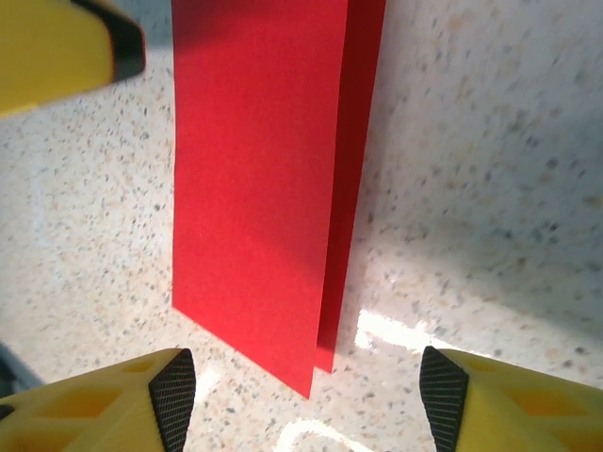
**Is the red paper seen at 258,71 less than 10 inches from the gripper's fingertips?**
Yes

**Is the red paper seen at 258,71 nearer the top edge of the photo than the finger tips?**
Yes

